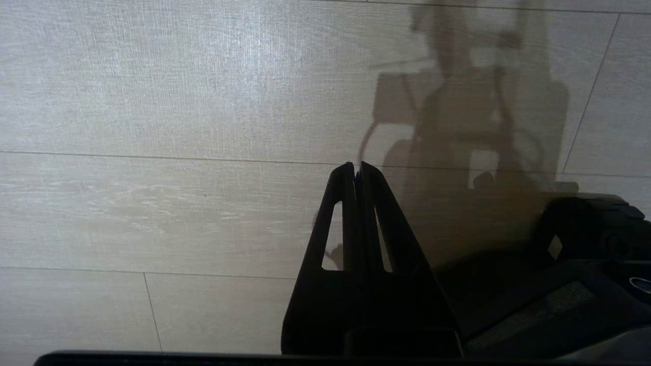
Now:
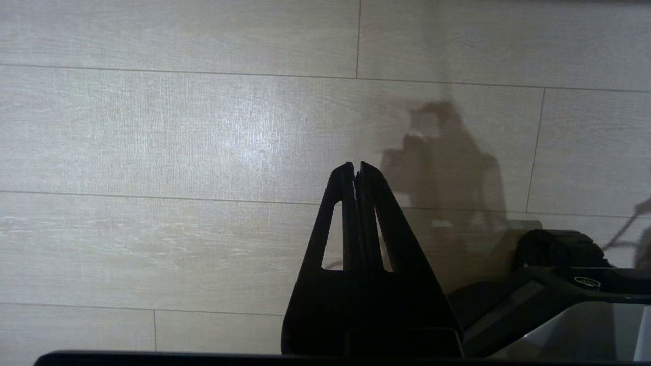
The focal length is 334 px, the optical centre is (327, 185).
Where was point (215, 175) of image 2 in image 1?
[193, 130]
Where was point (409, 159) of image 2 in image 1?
[429, 110]
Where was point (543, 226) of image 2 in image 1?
[579, 189]
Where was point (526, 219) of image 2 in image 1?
[561, 180]
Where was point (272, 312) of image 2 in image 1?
[270, 275]
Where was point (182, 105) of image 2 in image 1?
[141, 41]
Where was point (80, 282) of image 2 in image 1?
[59, 246]
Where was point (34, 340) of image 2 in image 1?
[26, 300]
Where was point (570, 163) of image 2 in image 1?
[629, 115]
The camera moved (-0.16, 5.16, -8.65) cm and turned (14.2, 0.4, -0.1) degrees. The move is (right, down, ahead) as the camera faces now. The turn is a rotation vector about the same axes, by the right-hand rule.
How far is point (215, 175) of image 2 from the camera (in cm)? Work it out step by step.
Same point in image 1: (193, 130)
Lens distortion: small
Corrected for the turn = (193, 130) rotated by (-14.2, -0.4, 0.1) degrees = (192, 213)
Disparity in y = 213 − 175 = 38 px
Pixels from centre = 213 − 185 = 28 px
Depth = (focal length × move down − pixels from centre × move ahead) ÷ disparity = (334 × 5.16 − 28 × (-8.65)) ÷ 38 = (1723.44 − (-242.2)) ÷ 38 = 1965.64 ÷ 38 = 51.7 cm
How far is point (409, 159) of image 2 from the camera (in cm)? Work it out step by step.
Same point in image 1: (429, 110)
Lens distortion: small
Corrected for the turn = (429, 110) rotated by (-14.2, -0.4, 0.1) degrees = (424, 194)
Disparity in y = 194 − 159 = 35 px
Pixels from centre = 194 − 185 = 9 px
Depth = (focal length × move down − pixels from centre × move ahead) ÷ disparity = (334 × 5.16 − 9 × (-8.65)) ÷ 35 = (1723.44 − (-77.85)) ÷ 35 = 1801.29 ÷ 35 = 51.5 cm
